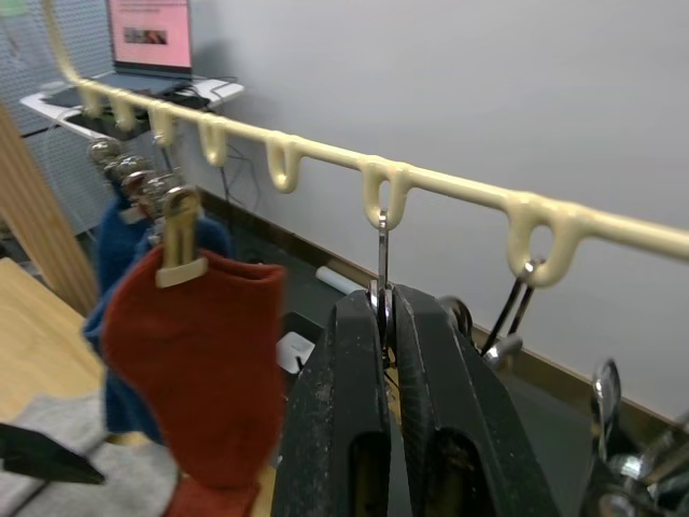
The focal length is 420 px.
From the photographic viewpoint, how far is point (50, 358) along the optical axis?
393 millimetres

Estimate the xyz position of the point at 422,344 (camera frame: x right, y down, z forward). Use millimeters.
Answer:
(14, 16, 74)

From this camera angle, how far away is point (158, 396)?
8.53 inches

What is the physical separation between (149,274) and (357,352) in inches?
5.47

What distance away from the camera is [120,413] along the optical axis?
25.5 cm

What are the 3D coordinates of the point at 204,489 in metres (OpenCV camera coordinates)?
(-0.096, 0.161, 0.284)

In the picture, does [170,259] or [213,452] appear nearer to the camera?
[170,259]

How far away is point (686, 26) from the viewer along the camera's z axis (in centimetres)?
58.8

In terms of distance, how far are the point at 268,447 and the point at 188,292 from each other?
5.79 inches

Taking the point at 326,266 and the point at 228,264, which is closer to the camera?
the point at 228,264

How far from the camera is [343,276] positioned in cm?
143.9

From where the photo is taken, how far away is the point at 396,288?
0.322ft

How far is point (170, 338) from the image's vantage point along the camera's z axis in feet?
0.66

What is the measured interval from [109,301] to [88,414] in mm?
203

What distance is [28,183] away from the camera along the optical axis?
41.4 centimetres

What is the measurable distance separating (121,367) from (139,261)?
53 millimetres
